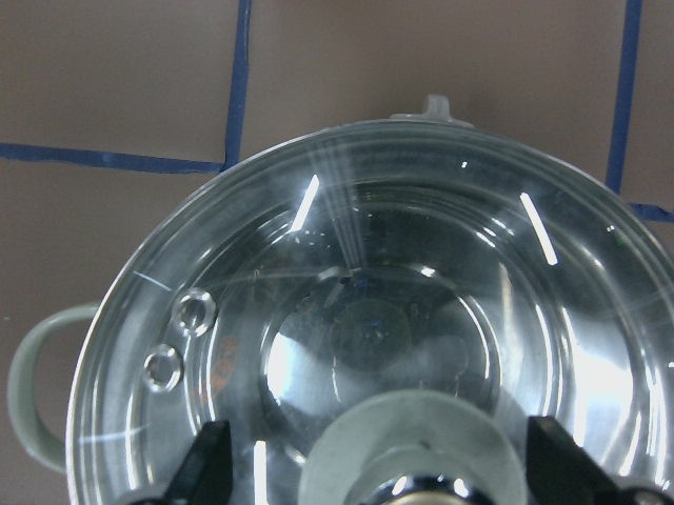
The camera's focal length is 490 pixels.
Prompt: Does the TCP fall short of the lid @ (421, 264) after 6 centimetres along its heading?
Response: Yes.

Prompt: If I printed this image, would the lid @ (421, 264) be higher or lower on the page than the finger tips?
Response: In the image, the lid @ (421, 264) appears higher than the finger tips.

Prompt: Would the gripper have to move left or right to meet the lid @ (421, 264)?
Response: I'd say right.

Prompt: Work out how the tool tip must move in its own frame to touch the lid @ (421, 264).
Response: It's 3.3 centimetres to the right, 4.2 centimetres up and 11.2 centimetres forward.

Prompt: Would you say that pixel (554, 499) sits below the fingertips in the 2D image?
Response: Yes.

